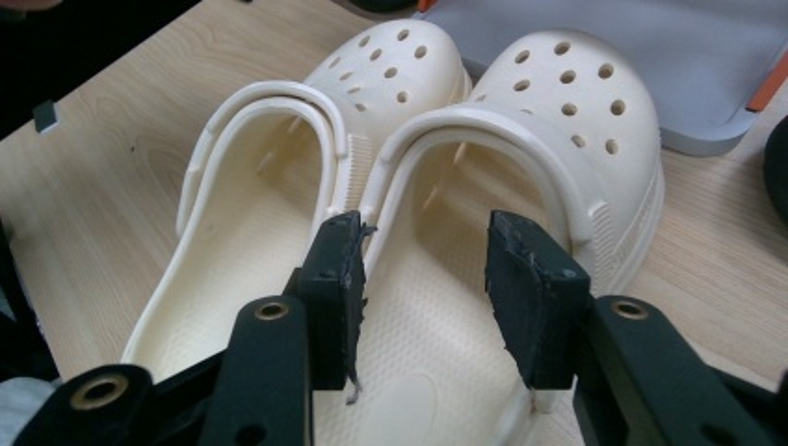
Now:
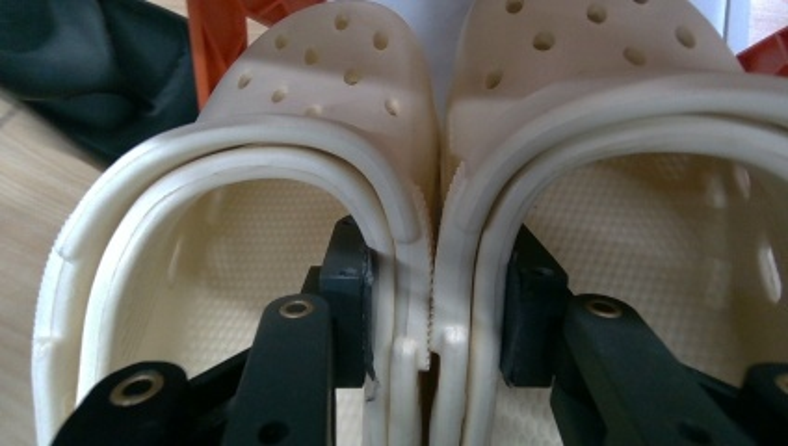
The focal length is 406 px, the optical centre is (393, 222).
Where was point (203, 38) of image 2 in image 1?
out of view
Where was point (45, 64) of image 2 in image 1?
out of view
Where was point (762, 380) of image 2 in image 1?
on the gripper
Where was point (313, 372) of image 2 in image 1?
on the gripper
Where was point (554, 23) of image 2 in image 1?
out of view
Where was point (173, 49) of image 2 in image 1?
out of view
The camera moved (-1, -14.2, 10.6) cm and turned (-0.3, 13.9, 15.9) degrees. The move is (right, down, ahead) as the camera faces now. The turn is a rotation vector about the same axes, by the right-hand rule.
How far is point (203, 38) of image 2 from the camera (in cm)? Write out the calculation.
In image 1: out of view, so can't triangulate
Depth: about 18.1 cm
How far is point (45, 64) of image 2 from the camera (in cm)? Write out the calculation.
In image 1: out of view, so can't triangulate
Depth: about 22.3 cm
